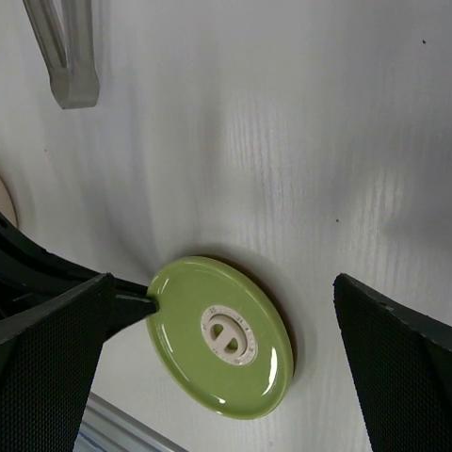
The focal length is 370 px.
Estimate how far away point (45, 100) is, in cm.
29.2
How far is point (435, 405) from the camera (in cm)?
7.2
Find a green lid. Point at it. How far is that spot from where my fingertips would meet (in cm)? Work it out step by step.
Where the fingertips would meet: pixel (221, 279), depth ≈ 14.9 cm
Green lid: pixel (217, 331), depth ≈ 24.8 cm
Forward = object depth - fingertip depth = 24.8 - 14.9 = 9.9 cm
Right of the fingertips ≈ -0.5 cm
Down from the fingertips ≈ 4.9 cm
Straight-line distance = √(forward² + right² + down²) = √(9.9² + (-0.5)² + 4.9²) = 11.1 cm
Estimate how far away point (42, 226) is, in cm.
35.0
